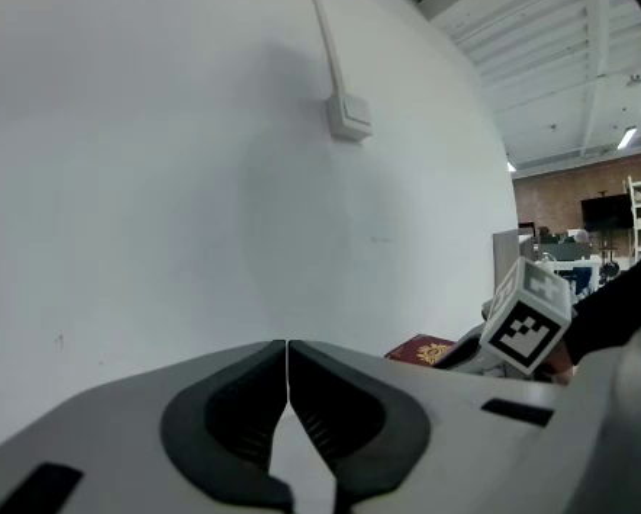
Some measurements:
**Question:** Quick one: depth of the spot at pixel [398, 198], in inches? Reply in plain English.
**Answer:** Seen from the camera, the spot at pixel [398, 198] lies at a depth of 20.4 in.

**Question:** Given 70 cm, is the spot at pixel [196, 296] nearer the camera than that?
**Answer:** yes

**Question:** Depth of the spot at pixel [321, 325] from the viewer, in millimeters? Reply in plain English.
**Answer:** The camera sees the spot at pixel [321, 325] at a depth of 393 mm.

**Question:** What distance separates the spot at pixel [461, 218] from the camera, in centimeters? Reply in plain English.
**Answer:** The spot at pixel [461, 218] appears at a camera distance of 75.6 cm.

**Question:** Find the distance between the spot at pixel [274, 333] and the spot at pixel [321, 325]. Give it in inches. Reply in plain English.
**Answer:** A straight line from the spot at pixel [274, 333] to the spot at pixel [321, 325] would be 3.6 in long.

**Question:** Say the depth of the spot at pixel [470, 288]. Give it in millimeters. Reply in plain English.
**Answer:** The spot at pixel [470, 288] sits 816 mm from the camera.

